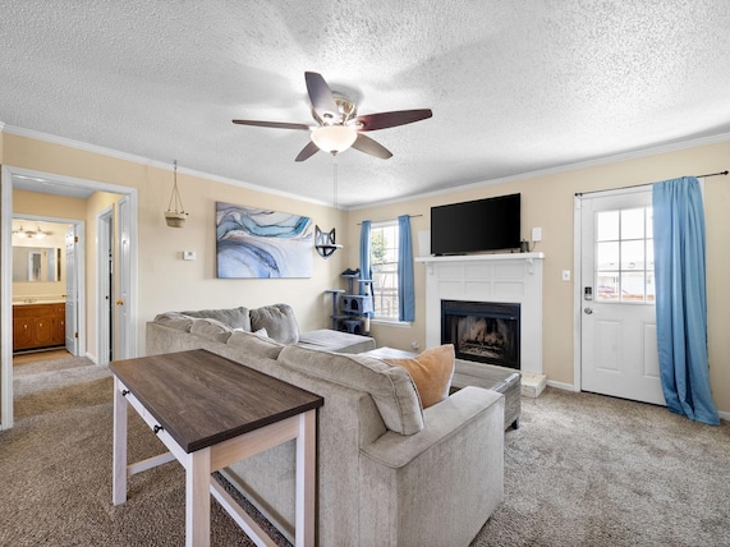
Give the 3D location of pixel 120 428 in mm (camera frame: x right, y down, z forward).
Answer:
(-1321, 838, 1713)

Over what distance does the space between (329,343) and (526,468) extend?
2232 millimetres

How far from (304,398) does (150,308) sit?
300 centimetres

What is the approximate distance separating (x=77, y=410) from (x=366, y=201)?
4.39 metres

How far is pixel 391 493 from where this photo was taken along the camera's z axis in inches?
43.4

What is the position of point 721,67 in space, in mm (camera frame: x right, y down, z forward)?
(2083, -1211, 2048)

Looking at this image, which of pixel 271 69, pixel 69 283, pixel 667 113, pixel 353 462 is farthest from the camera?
pixel 69 283

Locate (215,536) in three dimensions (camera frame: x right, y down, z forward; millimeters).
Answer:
(-711, 1241, 1523)

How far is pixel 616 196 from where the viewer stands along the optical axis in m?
3.54

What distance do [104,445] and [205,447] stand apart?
204 cm

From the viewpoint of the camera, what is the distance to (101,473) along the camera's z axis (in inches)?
77.1

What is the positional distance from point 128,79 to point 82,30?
431mm

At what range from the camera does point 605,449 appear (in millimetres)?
2486

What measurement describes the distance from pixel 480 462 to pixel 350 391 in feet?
2.57

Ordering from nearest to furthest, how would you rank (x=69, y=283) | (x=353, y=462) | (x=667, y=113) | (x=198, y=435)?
(x=198, y=435), (x=353, y=462), (x=667, y=113), (x=69, y=283)

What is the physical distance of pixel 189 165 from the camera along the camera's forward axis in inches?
143

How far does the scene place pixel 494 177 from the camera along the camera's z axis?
4.22 metres

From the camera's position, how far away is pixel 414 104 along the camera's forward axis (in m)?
2.39

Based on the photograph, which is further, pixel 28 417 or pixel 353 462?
pixel 28 417

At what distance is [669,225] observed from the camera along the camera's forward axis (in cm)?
318

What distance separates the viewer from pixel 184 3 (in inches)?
57.9

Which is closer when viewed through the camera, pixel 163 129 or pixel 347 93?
pixel 347 93
